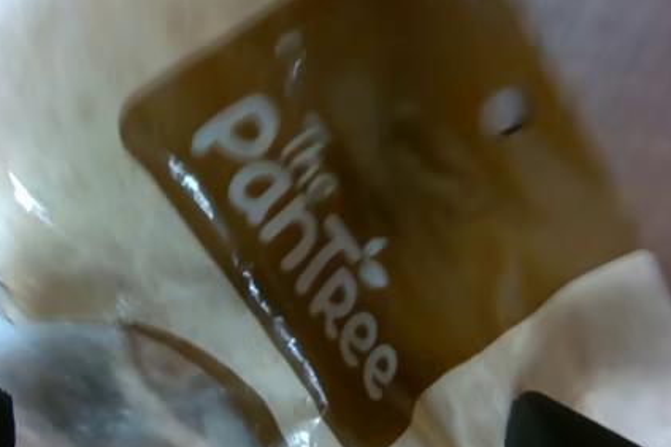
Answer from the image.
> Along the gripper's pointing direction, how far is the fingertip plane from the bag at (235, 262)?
1.9 centimetres.
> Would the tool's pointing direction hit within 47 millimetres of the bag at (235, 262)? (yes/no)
Yes.
